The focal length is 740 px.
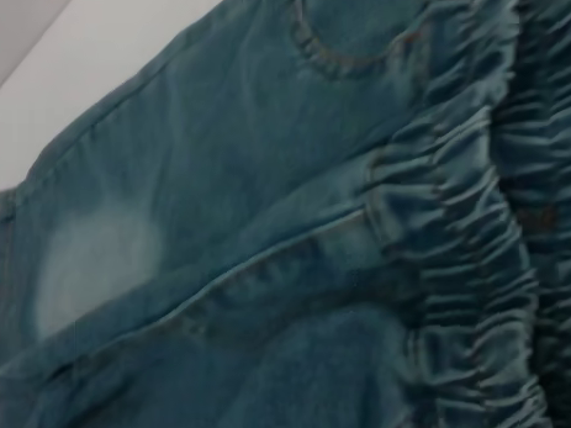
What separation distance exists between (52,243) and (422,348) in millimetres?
357

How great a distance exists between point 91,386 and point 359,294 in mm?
191

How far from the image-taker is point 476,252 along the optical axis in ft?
0.711

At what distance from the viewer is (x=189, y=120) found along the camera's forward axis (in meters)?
0.399

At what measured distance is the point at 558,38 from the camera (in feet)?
0.741

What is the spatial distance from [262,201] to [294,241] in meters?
0.068

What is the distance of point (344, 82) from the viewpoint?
29.7 centimetres

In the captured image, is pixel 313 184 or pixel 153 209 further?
pixel 153 209

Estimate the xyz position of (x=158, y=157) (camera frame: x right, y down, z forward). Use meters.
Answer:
(-0.070, -0.031, 0.422)

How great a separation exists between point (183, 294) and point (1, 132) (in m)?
0.447

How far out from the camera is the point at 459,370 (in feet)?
0.710

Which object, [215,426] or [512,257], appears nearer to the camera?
[512,257]

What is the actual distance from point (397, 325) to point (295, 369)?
0.177ft

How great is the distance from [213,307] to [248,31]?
0.141m

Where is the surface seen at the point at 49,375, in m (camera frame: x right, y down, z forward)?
(-0.124, 0.086, 0.403)

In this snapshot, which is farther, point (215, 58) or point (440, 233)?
point (215, 58)

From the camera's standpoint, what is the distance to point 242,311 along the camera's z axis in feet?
0.963

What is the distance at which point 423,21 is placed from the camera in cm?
25.7

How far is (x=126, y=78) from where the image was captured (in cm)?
50.2

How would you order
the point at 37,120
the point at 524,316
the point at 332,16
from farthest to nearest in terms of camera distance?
the point at 37,120, the point at 332,16, the point at 524,316

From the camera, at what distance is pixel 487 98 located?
218 millimetres

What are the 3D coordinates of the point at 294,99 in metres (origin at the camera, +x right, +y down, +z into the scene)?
(0.004, -0.049, 0.324)

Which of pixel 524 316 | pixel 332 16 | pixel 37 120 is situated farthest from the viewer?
pixel 37 120
